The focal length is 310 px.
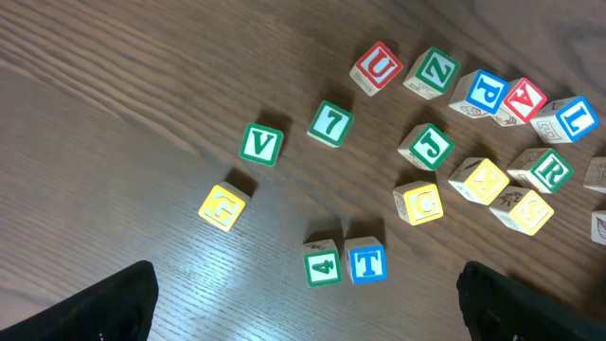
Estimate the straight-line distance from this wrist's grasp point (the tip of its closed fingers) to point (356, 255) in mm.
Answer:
177

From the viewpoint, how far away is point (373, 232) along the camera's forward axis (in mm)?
293

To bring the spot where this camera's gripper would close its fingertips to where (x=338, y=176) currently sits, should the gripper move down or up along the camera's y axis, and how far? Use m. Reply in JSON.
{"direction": "up", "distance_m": 0.028}

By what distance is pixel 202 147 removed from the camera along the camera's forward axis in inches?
11.16

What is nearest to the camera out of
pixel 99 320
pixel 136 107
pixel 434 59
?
pixel 99 320

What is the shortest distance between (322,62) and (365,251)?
173 mm

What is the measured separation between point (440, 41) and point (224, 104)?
20.9 cm

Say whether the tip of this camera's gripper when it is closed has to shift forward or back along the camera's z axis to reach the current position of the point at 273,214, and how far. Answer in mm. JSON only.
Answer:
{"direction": "forward", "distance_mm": 194}

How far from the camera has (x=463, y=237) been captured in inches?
11.64

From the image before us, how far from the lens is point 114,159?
28.2cm

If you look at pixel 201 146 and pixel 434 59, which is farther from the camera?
pixel 201 146

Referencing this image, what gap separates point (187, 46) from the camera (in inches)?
10.94

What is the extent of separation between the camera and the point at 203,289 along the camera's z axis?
291 millimetres

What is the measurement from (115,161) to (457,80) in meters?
0.33

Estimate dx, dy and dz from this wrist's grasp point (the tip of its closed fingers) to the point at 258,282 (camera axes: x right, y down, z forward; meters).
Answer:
(-0.044, 0.073, 0.197)

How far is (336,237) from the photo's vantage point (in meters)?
0.29

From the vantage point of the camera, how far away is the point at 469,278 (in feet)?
0.29

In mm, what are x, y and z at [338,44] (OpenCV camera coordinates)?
(31, -116, 282)

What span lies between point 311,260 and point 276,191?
0.230 ft

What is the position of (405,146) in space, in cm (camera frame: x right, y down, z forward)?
(8.9, -2.2, 27.3)

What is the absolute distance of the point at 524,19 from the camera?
28.5 cm

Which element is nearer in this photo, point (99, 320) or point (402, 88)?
point (99, 320)

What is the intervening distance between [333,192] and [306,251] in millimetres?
60

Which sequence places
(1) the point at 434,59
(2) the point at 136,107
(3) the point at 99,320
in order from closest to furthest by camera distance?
(3) the point at 99,320 < (1) the point at 434,59 < (2) the point at 136,107

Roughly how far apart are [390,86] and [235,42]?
148 mm

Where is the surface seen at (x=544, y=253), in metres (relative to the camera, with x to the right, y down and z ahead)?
(0.235, 0.081, 0.299)
